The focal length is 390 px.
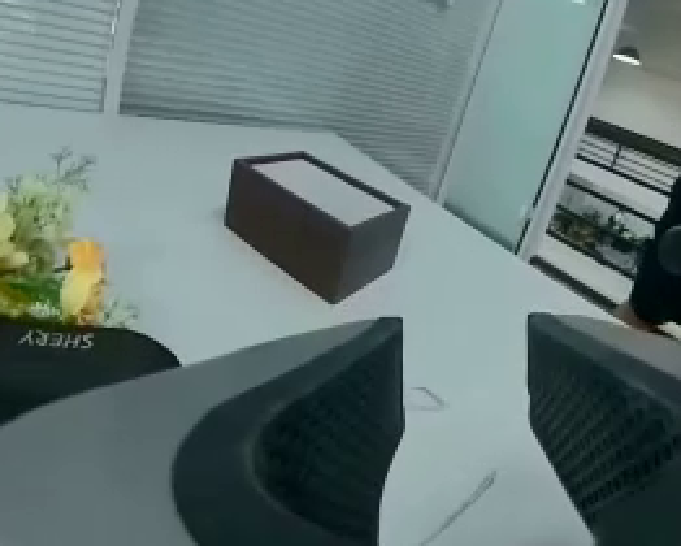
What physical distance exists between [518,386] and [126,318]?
36.3cm

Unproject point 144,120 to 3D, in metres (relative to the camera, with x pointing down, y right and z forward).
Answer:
(-0.283, -0.421, 0.781)

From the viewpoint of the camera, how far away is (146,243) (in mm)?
474

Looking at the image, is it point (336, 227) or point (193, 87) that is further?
point (193, 87)

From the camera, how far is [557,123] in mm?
1816

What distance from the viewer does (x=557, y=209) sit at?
7.951ft

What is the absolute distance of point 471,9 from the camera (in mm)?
1047

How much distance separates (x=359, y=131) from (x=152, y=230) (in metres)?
0.79

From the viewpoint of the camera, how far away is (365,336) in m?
0.11

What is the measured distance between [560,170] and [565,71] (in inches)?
23.40

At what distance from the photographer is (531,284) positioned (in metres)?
0.58

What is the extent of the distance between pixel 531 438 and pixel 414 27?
1095 millimetres

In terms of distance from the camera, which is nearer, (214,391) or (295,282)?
(214,391)

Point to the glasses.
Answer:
(450, 508)

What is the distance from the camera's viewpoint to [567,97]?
1.73 meters

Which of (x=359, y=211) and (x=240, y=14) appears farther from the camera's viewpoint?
(x=240, y=14)

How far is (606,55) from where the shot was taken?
158.0cm

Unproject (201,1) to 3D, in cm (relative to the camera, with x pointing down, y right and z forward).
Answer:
(-54.2, -33.6, 72.3)
